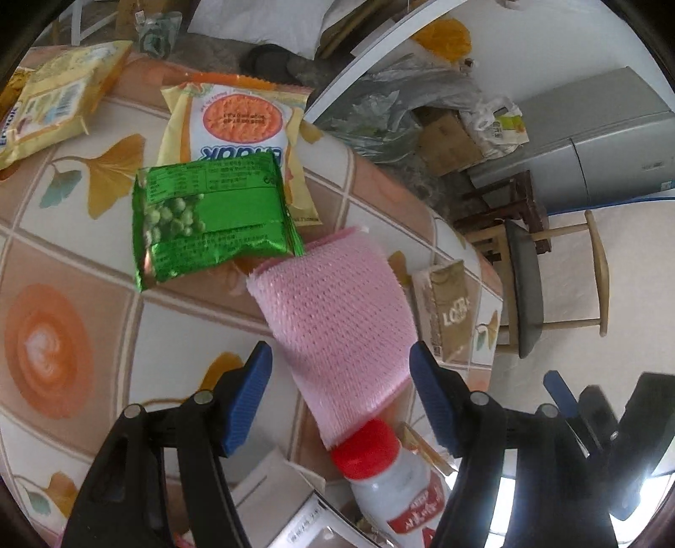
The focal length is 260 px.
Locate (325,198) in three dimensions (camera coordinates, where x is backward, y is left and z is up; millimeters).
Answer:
(-166, 8, 56)

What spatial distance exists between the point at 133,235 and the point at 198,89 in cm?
8.7

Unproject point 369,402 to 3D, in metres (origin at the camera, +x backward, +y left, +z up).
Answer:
(-0.121, -0.016, -0.061)

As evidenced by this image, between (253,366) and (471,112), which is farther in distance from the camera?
(471,112)

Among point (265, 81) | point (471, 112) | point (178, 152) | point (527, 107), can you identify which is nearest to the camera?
point (178, 152)

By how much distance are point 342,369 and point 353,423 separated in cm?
3.2

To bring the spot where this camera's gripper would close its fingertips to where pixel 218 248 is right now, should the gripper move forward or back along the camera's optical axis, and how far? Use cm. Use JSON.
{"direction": "back", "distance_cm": 3.1}

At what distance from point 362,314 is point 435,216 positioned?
0.532 ft

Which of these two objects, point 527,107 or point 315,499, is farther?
point 527,107

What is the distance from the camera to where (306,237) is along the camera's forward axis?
0.507 ft

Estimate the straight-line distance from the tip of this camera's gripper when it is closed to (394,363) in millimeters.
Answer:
32

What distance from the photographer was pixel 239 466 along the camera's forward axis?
11.0 cm

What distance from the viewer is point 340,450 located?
120 mm

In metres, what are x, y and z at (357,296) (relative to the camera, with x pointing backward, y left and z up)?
(-0.131, -0.010, -0.007)

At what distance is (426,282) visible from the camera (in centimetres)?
18.7

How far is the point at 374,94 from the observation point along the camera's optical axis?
0.71 meters

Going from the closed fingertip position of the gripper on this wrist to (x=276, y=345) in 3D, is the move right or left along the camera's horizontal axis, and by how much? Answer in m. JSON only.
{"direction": "left", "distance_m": 0.033}

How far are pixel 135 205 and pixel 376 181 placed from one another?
171 mm

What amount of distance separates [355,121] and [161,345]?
2.861 ft

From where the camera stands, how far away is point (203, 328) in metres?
0.12

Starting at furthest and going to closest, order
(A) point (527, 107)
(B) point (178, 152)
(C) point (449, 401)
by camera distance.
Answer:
(A) point (527, 107), (B) point (178, 152), (C) point (449, 401)

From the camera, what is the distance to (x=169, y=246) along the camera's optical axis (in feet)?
0.28

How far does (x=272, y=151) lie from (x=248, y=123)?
22 millimetres

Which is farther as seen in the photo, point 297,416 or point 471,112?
point 471,112

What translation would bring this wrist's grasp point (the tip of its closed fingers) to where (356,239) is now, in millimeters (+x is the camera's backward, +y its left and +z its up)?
(-20, -12, 60)

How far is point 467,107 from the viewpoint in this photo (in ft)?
2.52

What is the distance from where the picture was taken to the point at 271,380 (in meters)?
0.13
